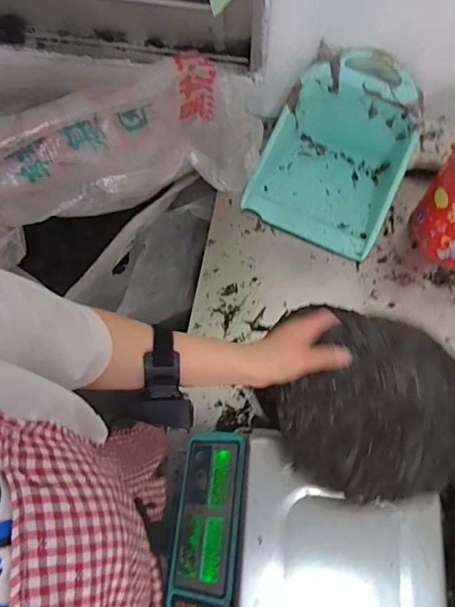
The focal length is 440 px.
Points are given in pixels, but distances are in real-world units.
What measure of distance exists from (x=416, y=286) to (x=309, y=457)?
0.447 metres

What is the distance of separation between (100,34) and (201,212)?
14.95 inches

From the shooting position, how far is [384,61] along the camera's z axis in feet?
2.505

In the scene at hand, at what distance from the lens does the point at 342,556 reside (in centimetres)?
47.2

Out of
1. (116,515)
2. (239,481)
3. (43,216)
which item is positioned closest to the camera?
(116,515)

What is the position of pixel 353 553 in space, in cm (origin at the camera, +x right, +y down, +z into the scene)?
(14.2, 28.3, 47.1)

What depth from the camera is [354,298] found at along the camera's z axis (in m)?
0.762

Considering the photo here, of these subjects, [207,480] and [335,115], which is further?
[335,115]

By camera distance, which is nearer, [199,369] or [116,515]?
[116,515]

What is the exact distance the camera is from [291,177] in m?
0.871

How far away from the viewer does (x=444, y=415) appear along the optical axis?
0.433m

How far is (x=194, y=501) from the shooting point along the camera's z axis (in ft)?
1.812

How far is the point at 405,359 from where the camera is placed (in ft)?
1.532

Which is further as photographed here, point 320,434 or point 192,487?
point 192,487

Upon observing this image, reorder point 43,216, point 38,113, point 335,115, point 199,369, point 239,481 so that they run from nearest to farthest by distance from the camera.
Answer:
point 199,369
point 239,481
point 38,113
point 43,216
point 335,115

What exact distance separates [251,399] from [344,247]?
326 millimetres

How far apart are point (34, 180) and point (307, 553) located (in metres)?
0.640

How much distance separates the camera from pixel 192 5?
80.3cm

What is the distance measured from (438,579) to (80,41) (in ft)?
3.415

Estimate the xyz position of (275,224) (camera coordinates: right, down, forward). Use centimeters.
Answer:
(9.0, -14.4, 83.1)

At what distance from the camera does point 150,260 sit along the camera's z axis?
79.6 cm

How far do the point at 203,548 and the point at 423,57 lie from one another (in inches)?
33.43
